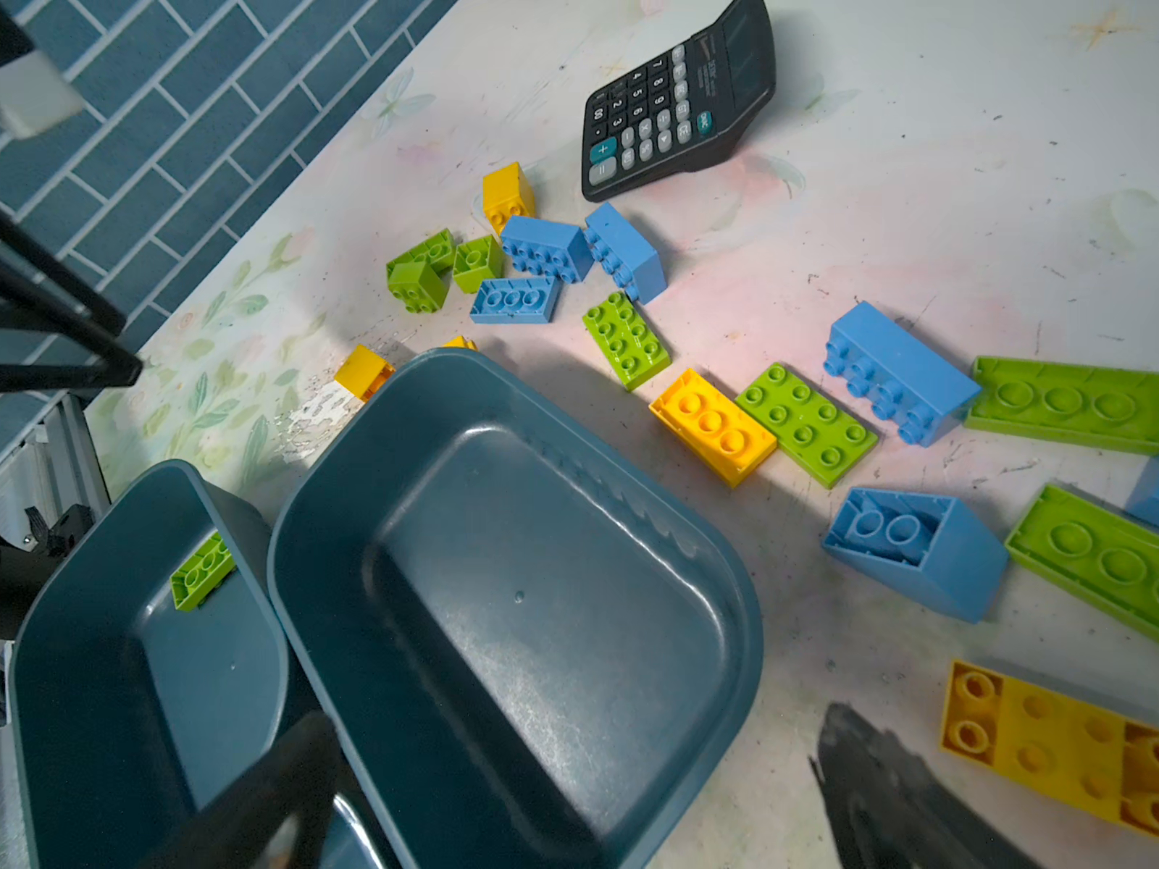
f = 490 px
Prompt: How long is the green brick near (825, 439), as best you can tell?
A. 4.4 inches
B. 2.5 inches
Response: B

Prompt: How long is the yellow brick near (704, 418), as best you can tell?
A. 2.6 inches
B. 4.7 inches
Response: A

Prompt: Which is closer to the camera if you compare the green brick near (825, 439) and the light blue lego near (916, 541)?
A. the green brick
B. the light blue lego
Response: B

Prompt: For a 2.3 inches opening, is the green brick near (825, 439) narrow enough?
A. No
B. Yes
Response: B

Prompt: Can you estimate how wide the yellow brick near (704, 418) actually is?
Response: 1.3 inches

